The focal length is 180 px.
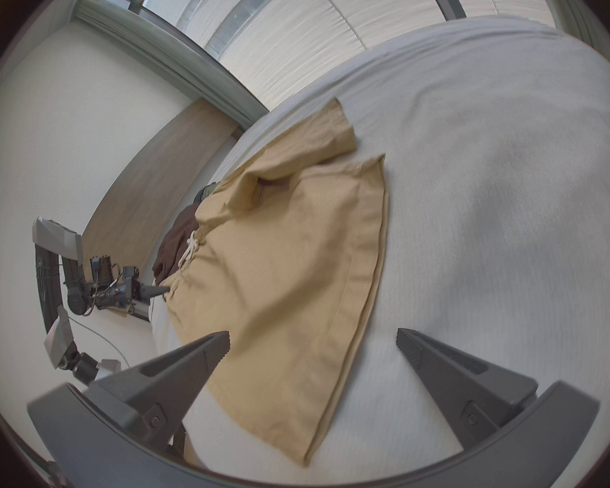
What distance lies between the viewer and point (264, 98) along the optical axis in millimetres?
1084

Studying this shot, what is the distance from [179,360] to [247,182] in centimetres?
22.4

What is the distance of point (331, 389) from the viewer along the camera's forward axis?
86 millimetres

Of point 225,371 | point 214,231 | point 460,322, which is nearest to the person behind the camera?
point 460,322

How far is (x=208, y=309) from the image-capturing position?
0.782 ft

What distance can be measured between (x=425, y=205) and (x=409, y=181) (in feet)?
0.09

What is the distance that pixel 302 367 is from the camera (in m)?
0.11

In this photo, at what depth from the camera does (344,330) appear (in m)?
0.10

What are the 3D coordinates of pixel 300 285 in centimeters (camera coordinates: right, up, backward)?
(-0.3, -3.2, -13.8)

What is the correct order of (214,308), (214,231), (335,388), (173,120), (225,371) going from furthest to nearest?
1. (173,120)
2. (214,231)
3. (214,308)
4. (225,371)
5. (335,388)

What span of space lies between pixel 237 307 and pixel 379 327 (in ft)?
0.52

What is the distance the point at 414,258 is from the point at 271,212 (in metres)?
0.19

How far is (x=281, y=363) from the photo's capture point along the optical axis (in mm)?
119

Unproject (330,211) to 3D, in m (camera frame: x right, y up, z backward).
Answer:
(0.022, 0.028, -0.150)

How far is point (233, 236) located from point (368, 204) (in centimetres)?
19.7

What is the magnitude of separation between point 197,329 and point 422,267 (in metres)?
0.30

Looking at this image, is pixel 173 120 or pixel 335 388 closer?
pixel 335 388

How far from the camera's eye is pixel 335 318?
0.11m

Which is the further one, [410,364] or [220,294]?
[220,294]

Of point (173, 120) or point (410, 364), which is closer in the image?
point (410, 364)

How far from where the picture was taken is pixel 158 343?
36.6 cm

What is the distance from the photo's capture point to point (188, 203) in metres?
0.97

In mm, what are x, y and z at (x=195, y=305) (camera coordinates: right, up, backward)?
(-192, -108, -277)
